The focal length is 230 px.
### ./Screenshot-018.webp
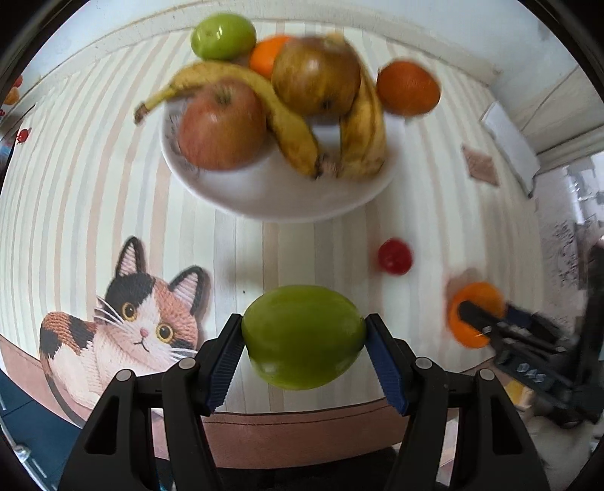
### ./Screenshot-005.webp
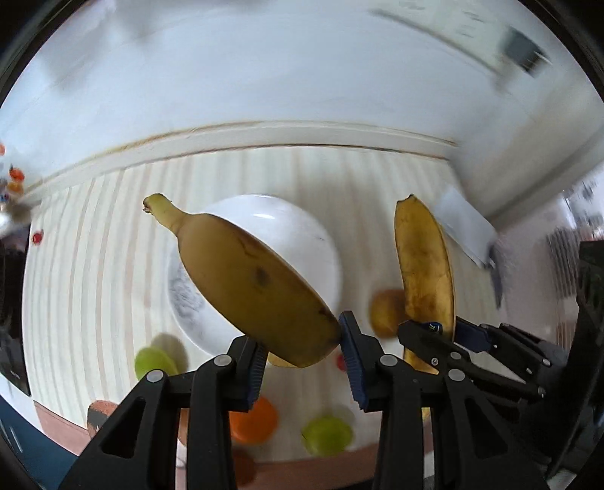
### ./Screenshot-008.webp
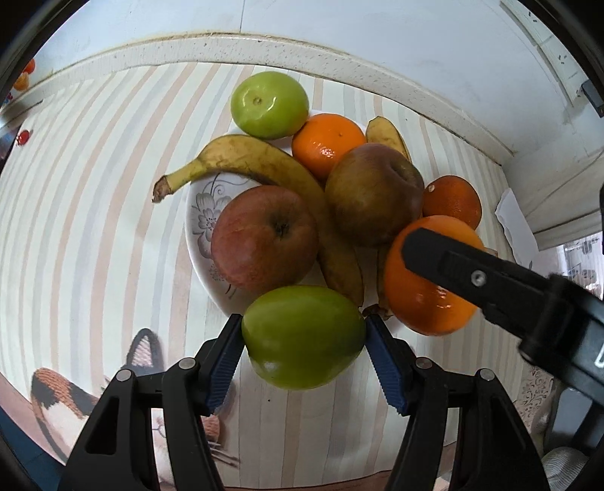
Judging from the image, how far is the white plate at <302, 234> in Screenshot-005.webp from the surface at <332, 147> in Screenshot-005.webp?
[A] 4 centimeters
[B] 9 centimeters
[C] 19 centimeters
C
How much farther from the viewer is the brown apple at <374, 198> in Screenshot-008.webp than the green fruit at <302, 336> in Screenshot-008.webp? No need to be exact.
2 centimeters
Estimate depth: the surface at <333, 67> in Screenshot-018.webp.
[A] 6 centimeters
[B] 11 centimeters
B
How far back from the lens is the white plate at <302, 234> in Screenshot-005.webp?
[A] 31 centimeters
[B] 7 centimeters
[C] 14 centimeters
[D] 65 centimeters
A
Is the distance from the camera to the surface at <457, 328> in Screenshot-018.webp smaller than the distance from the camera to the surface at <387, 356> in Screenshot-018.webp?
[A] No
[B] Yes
A
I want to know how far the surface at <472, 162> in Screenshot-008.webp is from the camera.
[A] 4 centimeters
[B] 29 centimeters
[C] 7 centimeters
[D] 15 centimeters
B
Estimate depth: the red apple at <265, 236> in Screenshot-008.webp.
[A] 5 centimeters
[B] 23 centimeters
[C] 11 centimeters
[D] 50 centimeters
C
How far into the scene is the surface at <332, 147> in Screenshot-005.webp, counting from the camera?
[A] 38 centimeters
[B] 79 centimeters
A
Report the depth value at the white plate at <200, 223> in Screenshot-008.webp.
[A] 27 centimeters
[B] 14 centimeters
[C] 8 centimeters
B
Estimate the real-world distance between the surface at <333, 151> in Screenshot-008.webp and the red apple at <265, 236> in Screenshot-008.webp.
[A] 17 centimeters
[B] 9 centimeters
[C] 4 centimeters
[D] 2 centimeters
B
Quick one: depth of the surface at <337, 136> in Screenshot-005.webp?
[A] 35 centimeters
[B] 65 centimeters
A
